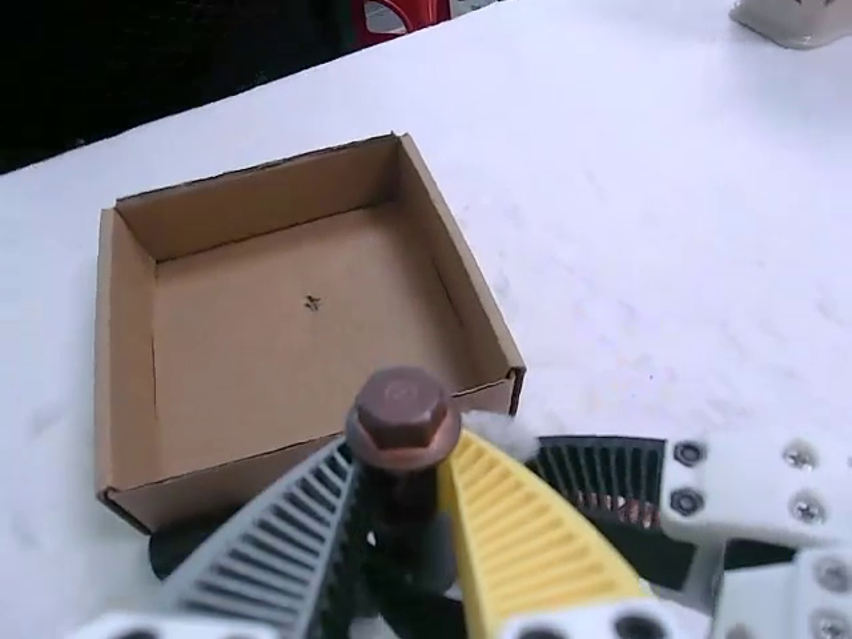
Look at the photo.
1. Compared with the copper bolt, is the cardboard box at column 258, row 286 closer to the camera or farther from it?
farther
2. Going by the photo, to move the copper bolt to where the cardboard box at column 258, row 286 is, would you go right or left?
left
3. The copper bolt remains still. In the picture, must the cardboard box at column 258, row 286 travel down or up to get to it?
down
4. Robot gripper fingers open to 0.86 cm: is the copper bolt too wide to fit between them? Reply YES or NO.
YES
